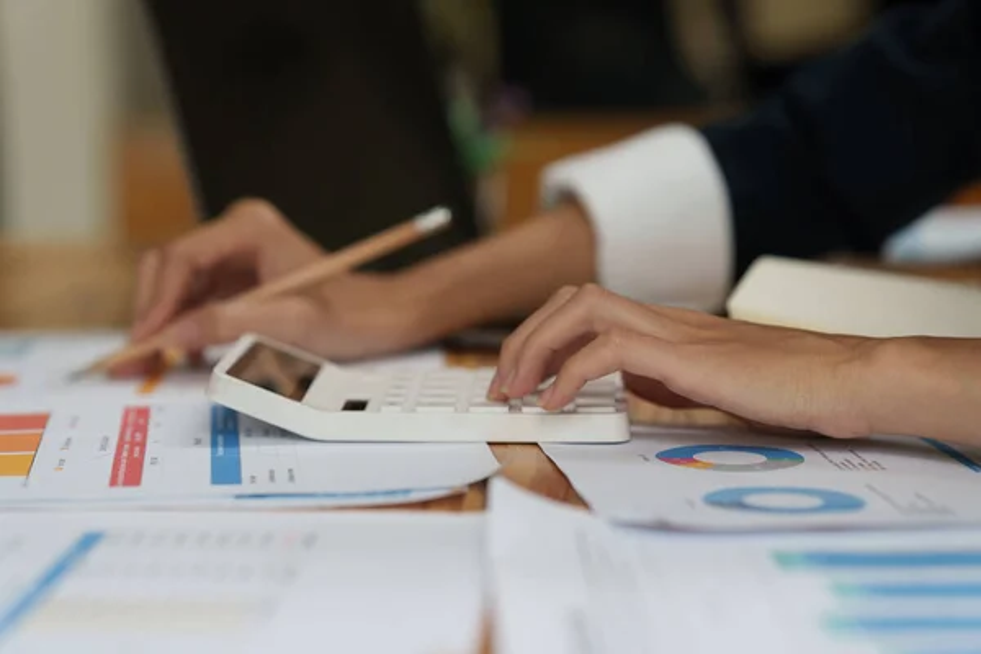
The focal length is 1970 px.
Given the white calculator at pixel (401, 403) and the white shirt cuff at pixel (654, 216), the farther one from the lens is the white shirt cuff.
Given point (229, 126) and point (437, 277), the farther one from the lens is point (229, 126).
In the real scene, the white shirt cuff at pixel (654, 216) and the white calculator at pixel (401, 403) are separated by 0.269 m, point to point.
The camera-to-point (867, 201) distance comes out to 1.045 m.
